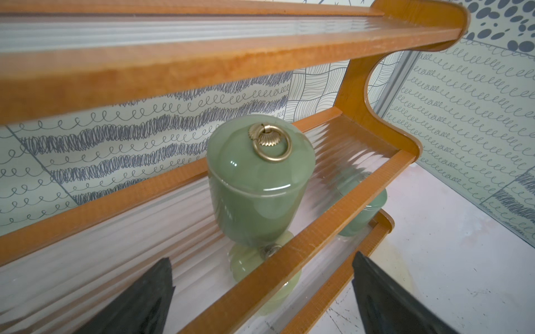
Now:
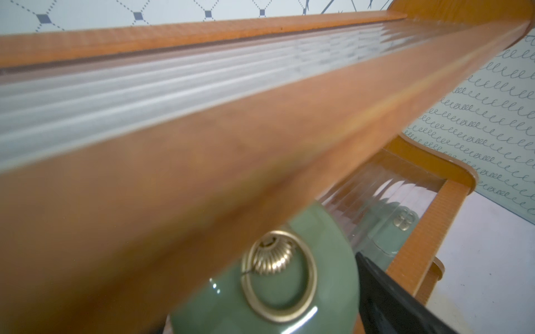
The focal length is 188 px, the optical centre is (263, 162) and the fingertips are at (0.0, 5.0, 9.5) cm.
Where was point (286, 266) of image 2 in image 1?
[276, 143]
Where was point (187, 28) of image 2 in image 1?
[224, 3]
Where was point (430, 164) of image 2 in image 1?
[391, 137]
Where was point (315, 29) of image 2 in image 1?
[309, 14]
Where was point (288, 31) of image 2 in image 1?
[290, 14]
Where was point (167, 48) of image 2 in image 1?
[212, 14]
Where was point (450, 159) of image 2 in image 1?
[405, 133]
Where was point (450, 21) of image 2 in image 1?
[413, 22]
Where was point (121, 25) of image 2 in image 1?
out of view
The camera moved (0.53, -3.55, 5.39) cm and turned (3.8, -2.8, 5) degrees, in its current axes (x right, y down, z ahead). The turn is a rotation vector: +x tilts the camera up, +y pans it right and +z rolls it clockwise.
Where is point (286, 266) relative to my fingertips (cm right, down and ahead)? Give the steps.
Same point in image 1: (276, 143)
Lens distortion: small
Corrected for the turn = (276, 143) rotated by (-3.8, 2.8, -5) degrees = (284, 154)
Shift in y = 154 - 266 = -112 px
Pixels from centre = 154 - 162 = -8 px
Depth = (focal length * move down - pixels from centre * move ahead) / shift = (188 * (-3.55) - (-8) * 5.39) / (-112) = (-667.4 - (-43.12)) / (-112) = -624.28 / (-112) = 5.6 cm
Right of the camera ~ 0.7 cm
Down from the camera ~ 2.9 cm
From the fingertips = (right, down, depth) - fingertips = (0.7, 2.9, 5.6) - (0.0, 5.0, 9.5) = (0.7, -2.1, -3.9) cm
Would the fingertips close on that exact spot? no
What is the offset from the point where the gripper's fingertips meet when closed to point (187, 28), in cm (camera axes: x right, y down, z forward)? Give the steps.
Same point in image 1: (224, 3)
Lens distortion: small
Corrected for the turn = (224, 3) rotated by (-3.8, 2.8, -5) degrees = (223, 28)
Shift in x = 223 - 187 = 36 px
Pixels from centre = 223 - 263 = -40 px
Depth = (focal length * move right - pixels from centre * move ahead) / shift = (188 * 0.53 - (-40) * 5.39) / 36 = (99.64 - (-215.6)) / 36 = 315.24 / 36 = 8.8 cm
Right of the camera ~ -3.6 cm
Down from the camera ~ -5.9 cm
From the fingertips = (right, down, depth) - fingertips = (-3.6, -5.9, 8.8) - (0.0, 5.0, 9.5) = (-3.6, -10.9, -0.7) cm
Would the fingertips close on that exact spot? no
